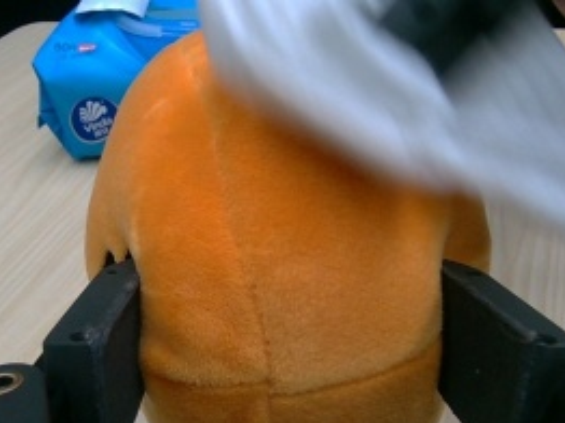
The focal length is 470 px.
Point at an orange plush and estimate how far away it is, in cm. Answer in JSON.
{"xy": [287, 251], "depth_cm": 7.6}
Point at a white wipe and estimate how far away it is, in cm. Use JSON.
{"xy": [503, 134], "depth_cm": 8.0}
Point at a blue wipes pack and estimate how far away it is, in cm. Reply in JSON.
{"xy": [111, 35], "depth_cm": 28.0}
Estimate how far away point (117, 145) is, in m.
0.089
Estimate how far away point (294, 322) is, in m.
0.077
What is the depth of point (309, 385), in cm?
7.8
